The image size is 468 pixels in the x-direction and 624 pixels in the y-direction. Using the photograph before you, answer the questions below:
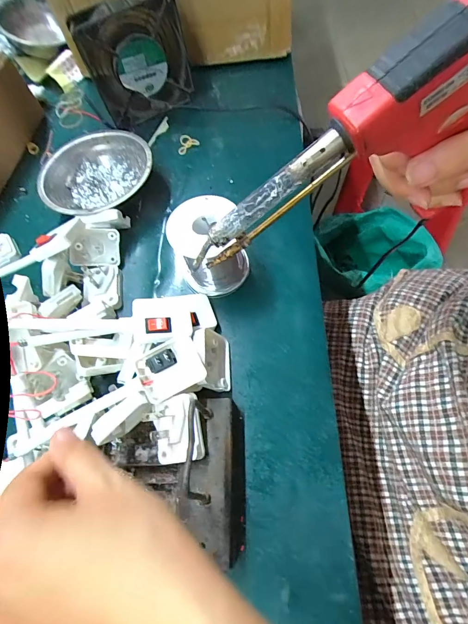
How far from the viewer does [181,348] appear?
0.274 m

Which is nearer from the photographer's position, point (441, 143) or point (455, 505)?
point (441, 143)

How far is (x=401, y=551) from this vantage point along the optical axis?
1.085ft

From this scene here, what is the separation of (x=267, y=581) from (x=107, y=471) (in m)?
0.144

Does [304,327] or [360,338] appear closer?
[304,327]

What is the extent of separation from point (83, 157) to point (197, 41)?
0.229m

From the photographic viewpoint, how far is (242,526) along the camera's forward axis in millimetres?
252

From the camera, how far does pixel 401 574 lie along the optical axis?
321 millimetres

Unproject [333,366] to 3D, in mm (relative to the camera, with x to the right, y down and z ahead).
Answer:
(115, 63, 404)

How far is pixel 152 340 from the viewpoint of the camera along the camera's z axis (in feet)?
0.935

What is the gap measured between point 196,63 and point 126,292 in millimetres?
383

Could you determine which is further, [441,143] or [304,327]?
[304,327]

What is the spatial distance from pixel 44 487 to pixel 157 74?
46.0 cm

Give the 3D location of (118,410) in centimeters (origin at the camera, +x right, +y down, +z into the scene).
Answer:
(-8.5, 7.2, 25.8)

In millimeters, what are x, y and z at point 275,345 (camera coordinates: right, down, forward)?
(37, 29, 312)

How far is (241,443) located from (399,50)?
0.262 metres

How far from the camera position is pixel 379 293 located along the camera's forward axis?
0.456m

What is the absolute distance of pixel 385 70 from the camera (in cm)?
15.8

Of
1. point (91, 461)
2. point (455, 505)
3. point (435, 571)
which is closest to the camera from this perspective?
point (91, 461)

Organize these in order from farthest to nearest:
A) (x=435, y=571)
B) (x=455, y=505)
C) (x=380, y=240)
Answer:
1. (x=380, y=240)
2. (x=435, y=571)
3. (x=455, y=505)

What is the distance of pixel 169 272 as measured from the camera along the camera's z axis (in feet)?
1.191

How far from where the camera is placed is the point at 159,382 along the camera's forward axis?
0.265 metres

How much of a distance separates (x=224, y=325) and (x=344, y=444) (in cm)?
18.5
